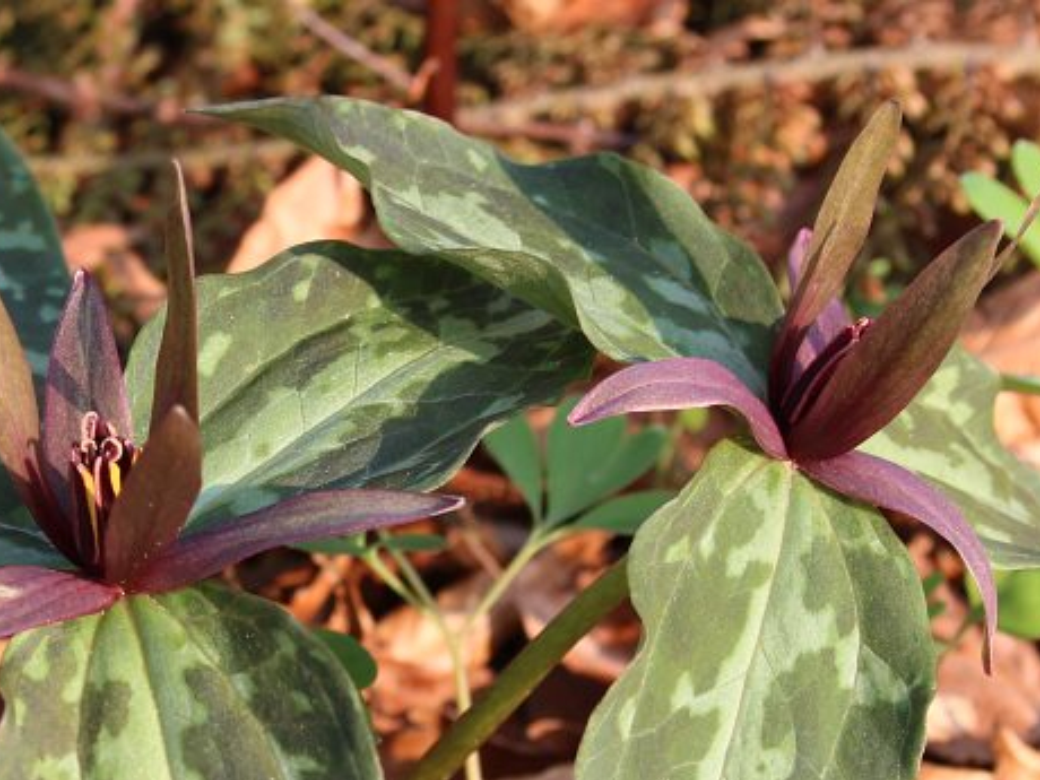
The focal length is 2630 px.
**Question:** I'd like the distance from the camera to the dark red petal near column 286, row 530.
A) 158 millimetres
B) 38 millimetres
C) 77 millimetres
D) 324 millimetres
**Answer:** D

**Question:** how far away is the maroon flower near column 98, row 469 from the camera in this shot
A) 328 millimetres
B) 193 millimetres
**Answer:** A

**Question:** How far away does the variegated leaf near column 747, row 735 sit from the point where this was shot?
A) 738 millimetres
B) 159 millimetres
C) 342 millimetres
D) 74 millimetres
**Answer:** C

